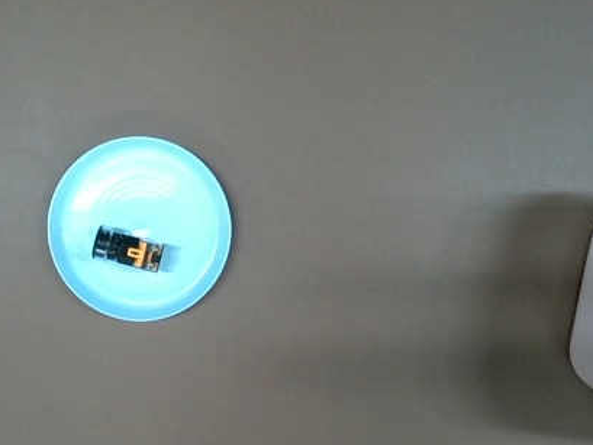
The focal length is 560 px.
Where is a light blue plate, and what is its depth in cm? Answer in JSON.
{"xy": [145, 186], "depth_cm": 57.3}
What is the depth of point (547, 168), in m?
0.577
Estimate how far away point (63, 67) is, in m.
0.569
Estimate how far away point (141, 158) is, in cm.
56.7
